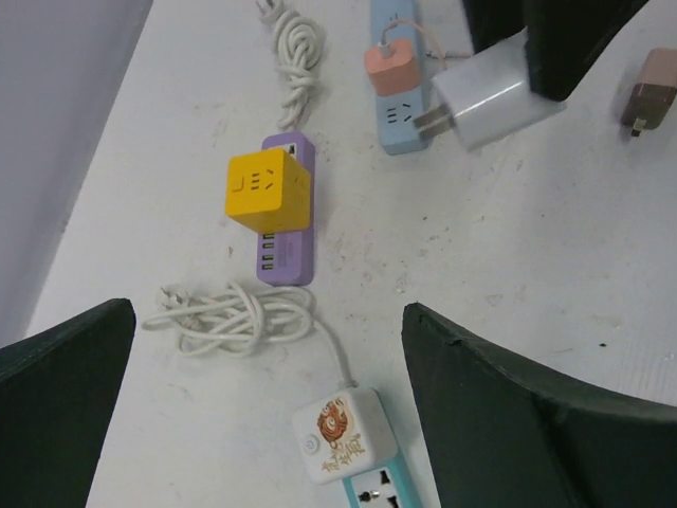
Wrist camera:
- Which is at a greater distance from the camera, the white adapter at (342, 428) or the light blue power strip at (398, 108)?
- The light blue power strip is farther.
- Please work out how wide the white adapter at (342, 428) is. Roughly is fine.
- That'd be about 7 cm.
